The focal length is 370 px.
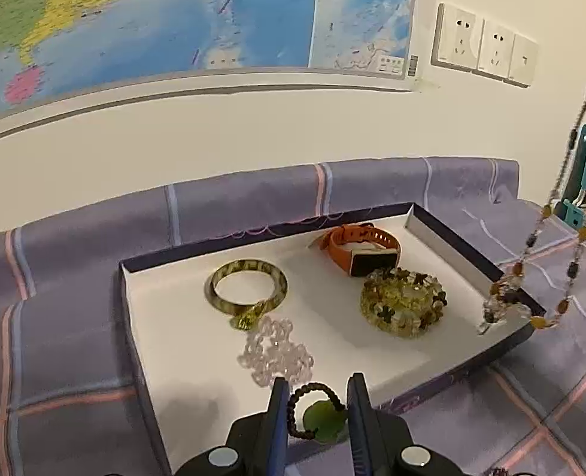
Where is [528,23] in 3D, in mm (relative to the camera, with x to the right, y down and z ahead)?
(374, -378, 441)

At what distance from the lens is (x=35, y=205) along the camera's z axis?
0.974ft

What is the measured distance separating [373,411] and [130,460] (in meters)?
0.158

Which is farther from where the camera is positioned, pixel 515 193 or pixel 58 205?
pixel 515 193

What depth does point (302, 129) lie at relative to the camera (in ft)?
1.307

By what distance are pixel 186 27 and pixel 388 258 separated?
0.918 feet

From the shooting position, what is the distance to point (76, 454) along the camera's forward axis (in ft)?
0.527

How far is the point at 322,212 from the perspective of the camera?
0.427 metres

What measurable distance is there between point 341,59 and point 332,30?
3.6cm

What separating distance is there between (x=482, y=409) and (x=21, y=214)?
0.433m

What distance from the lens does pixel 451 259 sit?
340mm

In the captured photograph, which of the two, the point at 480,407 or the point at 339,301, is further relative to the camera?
the point at 339,301

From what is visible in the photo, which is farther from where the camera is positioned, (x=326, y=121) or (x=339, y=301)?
(x=326, y=121)

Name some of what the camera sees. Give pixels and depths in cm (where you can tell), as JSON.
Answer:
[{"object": "white tray", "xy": [440, 357], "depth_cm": 24.1}, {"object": "pale pink bead bracelet", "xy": [279, 351]}, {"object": "amber bangle", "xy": [249, 283]}, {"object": "necklace", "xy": [536, 231]}, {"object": "green stone", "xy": [319, 417], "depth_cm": 11.5}, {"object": "purple checked cloth", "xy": [15, 363], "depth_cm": 20.7}]

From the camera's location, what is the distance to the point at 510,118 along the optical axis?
53.6 cm

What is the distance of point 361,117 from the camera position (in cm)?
42.3

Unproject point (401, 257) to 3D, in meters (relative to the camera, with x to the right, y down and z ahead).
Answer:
(0.105, 0.018, 0.345)

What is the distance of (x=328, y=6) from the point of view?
1.079ft
